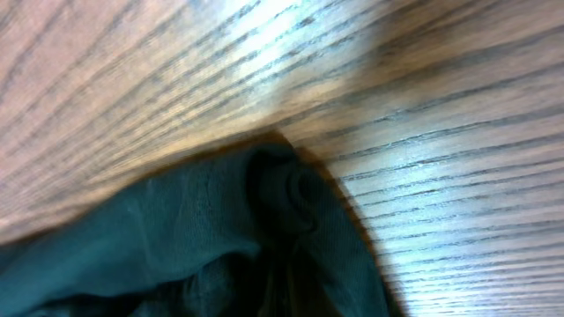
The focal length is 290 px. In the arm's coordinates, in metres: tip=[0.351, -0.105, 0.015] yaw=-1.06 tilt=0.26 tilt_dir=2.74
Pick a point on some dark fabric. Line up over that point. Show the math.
Dark fabric: pixel (220, 238)
Where the gripper would land: (285, 235)
Gap right in the image ≈ -0.024 m
Gap up in the image ≈ -0.002 m
Image right, in the arm's axes = (cos(yaw), sin(yaw)) = (cos(-1.06), sin(-1.06)) = (0.489, -0.872)
Image up, in the arm's axes = (-sin(yaw), cos(yaw)) = (0.872, 0.489)
Move = gap right · image right + gap up · image up = -0.024 · (0.489, -0.872) + (-0.002) · (0.872, 0.489) = (-0.013, 0.020) m
Goal = tip + move = (0.351, -0.105) + (-0.013, 0.020) = (0.338, -0.085) m
Length of the move = √((-0.013)² + 0.020²) = 0.024 m
Already lined up (within 0.02 m)? 0.024 ≥ 0.02, so no
